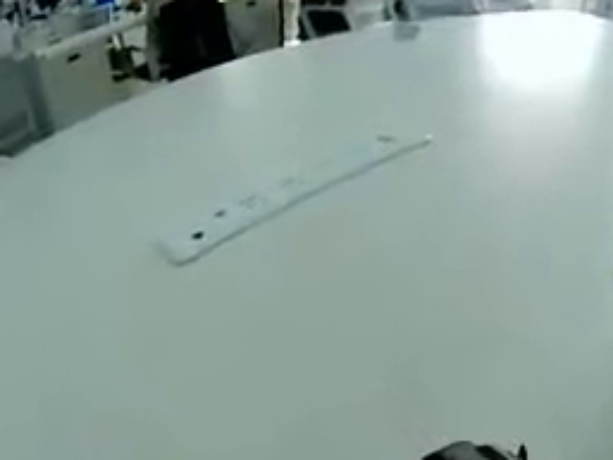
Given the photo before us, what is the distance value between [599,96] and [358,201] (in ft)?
1.656

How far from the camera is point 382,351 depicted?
0.285m

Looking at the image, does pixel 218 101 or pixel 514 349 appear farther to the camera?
pixel 218 101

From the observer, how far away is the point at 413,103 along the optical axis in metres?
0.650

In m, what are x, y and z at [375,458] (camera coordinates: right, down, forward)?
(0.030, 0.109, 0.226)

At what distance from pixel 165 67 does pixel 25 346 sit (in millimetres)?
2921

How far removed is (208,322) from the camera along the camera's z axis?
332 millimetres

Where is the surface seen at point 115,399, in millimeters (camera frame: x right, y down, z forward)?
(-123, 94, 288)

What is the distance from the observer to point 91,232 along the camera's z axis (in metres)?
0.478

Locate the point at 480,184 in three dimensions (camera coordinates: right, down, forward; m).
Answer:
(0.154, -0.044, 0.444)

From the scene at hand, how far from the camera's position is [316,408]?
0.846ft

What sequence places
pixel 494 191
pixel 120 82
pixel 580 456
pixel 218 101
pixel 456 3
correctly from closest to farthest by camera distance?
pixel 580 456 → pixel 494 191 → pixel 218 101 → pixel 120 82 → pixel 456 3

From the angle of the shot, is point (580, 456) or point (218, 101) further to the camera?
point (218, 101)

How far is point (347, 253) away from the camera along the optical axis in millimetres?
373

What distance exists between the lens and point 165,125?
28.18 inches

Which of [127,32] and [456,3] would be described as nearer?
[127,32]

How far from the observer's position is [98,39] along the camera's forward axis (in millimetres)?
2796

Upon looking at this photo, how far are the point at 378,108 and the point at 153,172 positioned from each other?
0.935 feet

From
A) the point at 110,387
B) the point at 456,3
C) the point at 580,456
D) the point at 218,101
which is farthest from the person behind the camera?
the point at 456,3

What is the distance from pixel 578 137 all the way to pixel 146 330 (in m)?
0.501

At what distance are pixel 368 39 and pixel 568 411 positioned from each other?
998 millimetres

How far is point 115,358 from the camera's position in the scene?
1.048 feet

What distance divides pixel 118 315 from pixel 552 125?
519 millimetres
